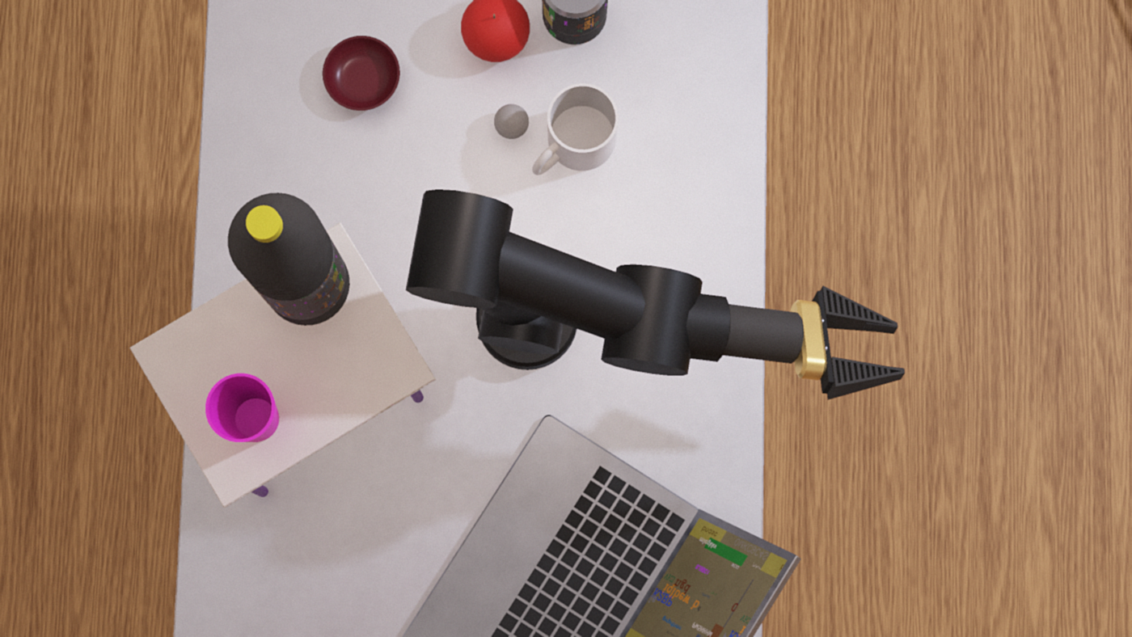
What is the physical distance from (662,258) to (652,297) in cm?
32.8

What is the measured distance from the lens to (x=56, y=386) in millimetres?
3168

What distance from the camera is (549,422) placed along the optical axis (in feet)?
7.301

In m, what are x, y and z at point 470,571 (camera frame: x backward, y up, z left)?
(-2.200, -0.277, 0.104)

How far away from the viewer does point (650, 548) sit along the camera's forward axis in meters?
2.203

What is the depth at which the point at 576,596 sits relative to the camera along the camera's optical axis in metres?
2.196

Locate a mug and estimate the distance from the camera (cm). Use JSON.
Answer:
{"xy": [579, 129], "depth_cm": 228.5}

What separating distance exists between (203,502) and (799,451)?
3.964 feet

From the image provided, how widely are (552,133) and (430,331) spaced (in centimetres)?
26.2

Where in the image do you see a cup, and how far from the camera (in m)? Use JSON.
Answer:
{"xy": [242, 409], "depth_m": 2.043}

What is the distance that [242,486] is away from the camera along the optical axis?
2.035 metres

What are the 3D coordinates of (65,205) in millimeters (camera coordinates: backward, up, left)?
(-3213, 180, 800)

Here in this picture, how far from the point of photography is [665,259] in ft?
7.435

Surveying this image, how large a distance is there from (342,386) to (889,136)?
1447 mm

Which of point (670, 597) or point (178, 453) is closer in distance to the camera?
point (670, 597)

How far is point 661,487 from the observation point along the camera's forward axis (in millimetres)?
2215

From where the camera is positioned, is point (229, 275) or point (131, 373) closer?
point (229, 275)

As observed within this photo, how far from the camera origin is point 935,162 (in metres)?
3.229

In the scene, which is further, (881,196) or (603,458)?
(881,196)
